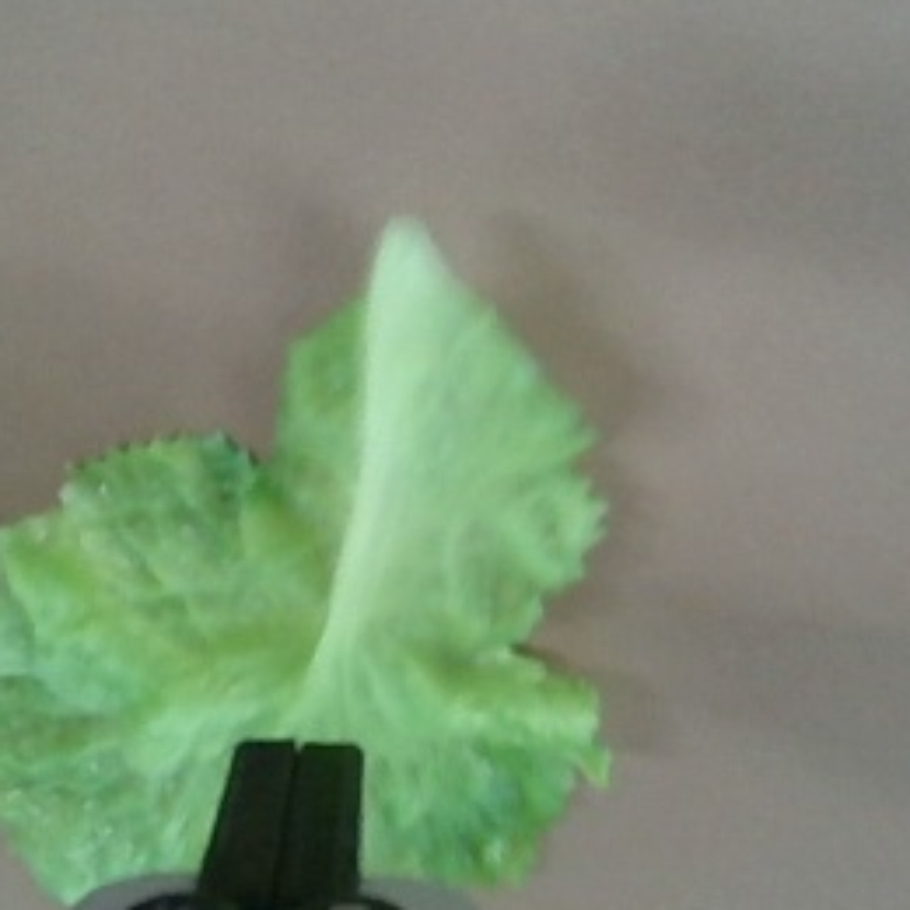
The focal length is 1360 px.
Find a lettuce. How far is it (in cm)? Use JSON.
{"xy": [341, 589], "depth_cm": 21.4}
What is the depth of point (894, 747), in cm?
23.8
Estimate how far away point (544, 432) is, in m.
0.222
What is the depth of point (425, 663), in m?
0.217
